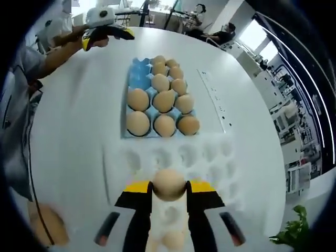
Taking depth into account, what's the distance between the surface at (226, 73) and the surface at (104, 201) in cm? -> 69.3
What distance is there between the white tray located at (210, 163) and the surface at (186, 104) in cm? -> 13.1
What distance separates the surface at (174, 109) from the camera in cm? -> 22.1
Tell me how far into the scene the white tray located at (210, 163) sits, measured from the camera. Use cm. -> 21.0
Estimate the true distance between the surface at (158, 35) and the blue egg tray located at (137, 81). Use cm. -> 47.4
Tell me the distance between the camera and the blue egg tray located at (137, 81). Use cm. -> 23.3
